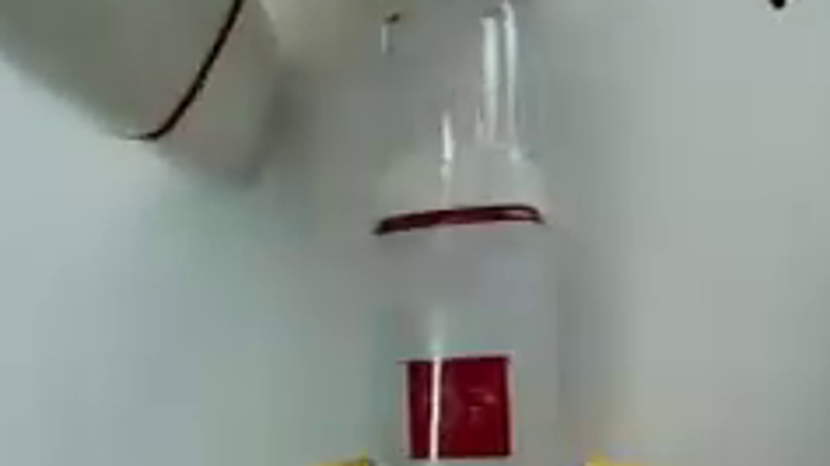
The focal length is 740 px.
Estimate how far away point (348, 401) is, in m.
0.133
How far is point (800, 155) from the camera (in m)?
0.140
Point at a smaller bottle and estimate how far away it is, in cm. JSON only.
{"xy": [474, 460], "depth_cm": 10.1}
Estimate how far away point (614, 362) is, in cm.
13.0
